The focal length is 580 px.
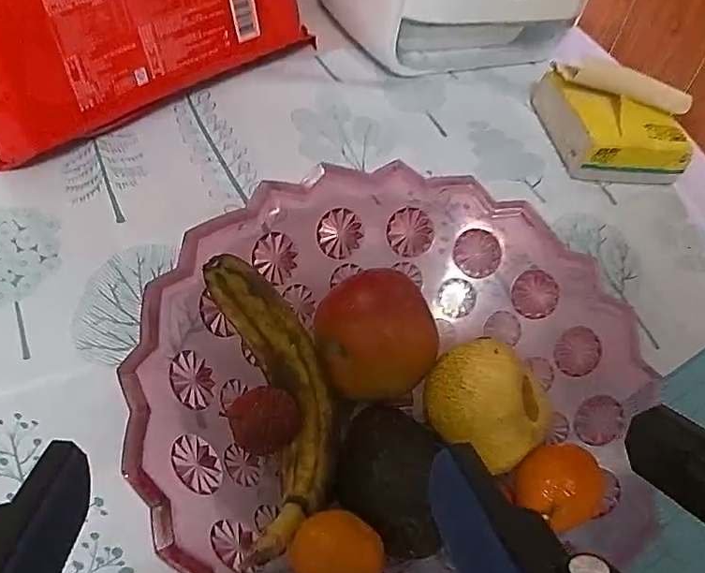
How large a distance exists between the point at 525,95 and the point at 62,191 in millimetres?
428

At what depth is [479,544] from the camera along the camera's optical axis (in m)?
0.091

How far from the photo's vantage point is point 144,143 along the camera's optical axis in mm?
406

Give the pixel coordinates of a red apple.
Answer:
[374,334]

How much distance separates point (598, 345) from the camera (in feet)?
1.026

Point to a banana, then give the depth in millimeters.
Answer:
[286, 372], 277 millimeters

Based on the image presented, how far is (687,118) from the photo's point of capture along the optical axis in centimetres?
172.4

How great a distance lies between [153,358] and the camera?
0.246m

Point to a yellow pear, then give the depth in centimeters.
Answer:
(482, 404), 26.0 centimeters

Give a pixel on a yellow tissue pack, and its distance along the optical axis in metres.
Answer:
(613, 128), 0.444 metres

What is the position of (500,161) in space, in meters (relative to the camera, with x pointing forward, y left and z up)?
(0.464, -0.126, 0.103)

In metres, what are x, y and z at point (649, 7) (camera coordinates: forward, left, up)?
(1.679, -1.094, 0.974)

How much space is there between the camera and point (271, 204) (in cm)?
30.9

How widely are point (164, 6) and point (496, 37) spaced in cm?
32.1

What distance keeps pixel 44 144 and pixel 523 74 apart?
457 millimetres

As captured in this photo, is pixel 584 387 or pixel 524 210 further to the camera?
pixel 524 210

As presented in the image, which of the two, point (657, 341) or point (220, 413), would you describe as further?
point (657, 341)

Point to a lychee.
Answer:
(257, 423)

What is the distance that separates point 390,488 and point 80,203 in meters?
0.280

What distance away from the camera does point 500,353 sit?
27.4 centimetres

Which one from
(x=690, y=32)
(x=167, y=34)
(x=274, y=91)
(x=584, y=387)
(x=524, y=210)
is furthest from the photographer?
(x=690, y=32)

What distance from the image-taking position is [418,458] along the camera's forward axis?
0.253m

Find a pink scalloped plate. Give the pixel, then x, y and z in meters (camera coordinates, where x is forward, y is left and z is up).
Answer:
(454,222), at (0.344, -0.062, 0.038)
